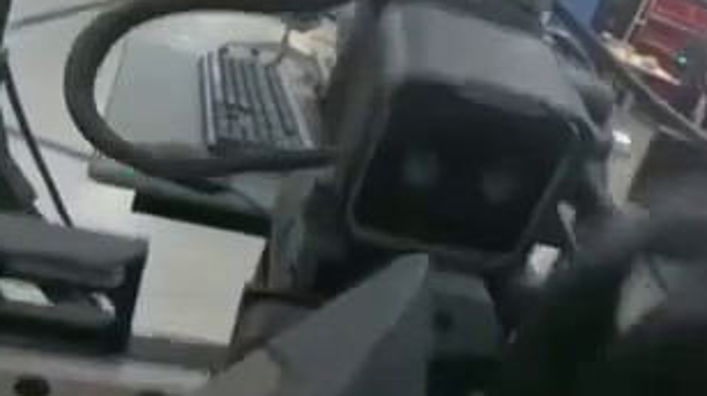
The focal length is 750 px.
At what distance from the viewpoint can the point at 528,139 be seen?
163 mm

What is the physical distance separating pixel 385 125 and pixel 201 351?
6.2 cm

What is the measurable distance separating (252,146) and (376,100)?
97.6cm

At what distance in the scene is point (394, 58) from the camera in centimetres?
16.1

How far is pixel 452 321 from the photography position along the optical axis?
0.171 meters

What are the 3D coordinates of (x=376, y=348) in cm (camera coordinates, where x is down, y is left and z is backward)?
(1.5, -0.3, -7.9)

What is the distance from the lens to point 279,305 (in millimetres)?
159

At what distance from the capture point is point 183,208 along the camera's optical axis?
1009 mm

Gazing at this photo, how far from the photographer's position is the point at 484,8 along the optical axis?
0.213m

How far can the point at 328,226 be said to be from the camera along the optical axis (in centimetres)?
17.8

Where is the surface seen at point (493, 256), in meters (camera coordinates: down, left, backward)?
(0.014, -0.034, -0.179)

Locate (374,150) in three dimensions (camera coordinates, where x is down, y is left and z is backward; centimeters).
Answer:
(-1.0, -0.5, -16.4)

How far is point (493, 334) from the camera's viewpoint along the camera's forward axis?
0.563ft

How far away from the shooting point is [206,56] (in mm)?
1484
